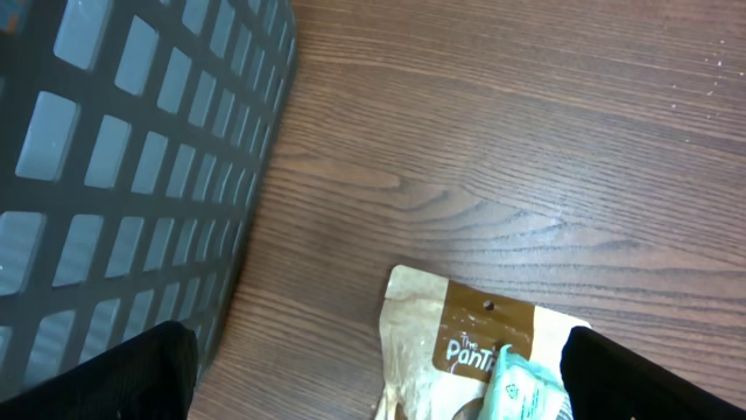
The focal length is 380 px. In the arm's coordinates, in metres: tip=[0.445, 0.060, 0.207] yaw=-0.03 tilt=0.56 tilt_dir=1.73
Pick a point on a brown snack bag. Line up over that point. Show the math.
Brown snack bag: pixel (449, 324)
Where the gripper would land: (402, 278)
Error right in the image: about 0.035 m
Error up in the image: about -0.032 m
Image right, in the arm's axes = (cos(yaw), sin(yaw)) = (cos(-0.03), sin(-0.03)) = (1.000, -0.030)
Image up, in the arm's axes = (-sin(yaw), cos(yaw)) = (0.030, 1.000)
Move = error right * image right + error up * image up = 0.035 * (1.000, -0.030) + (-0.032) * (0.030, 1.000) = (0.034, -0.033) m
New position = tip + move = (0.445, 0.060) + (0.034, -0.033) = (0.479, 0.027) m
Distance to move = sqrt(0.034^2 + (-0.033)^2) = 0.047 m
Lined up before moving (within 0.02 m)? 0.047 >= 0.02, so no
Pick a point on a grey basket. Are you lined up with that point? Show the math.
Grey basket: pixel (146, 82)
Where the gripper would land: (402, 278)
Error right in the image: about -0.091 m
Error up in the image: about 0.085 m
Image right, in the arm's axes = (cos(yaw), sin(yaw)) = (cos(-0.03), sin(-0.03)) = (1.000, -0.030)
Image up, in the arm's axes = (-sin(yaw), cos(yaw)) = (0.030, 1.000)
Move = error right * image right + error up * image up = -0.091 * (1.000, -0.030) + 0.085 * (0.030, 1.000) = (-0.088, 0.088) m
New position = tip + move = (0.445, 0.060) + (-0.088, 0.088) = (0.357, 0.148) m
Distance to move = sqrt((-0.088)^2 + 0.088^2) = 0.124 m
Lined up (within 0.02 m)? 0.124 >= 0.02, so no
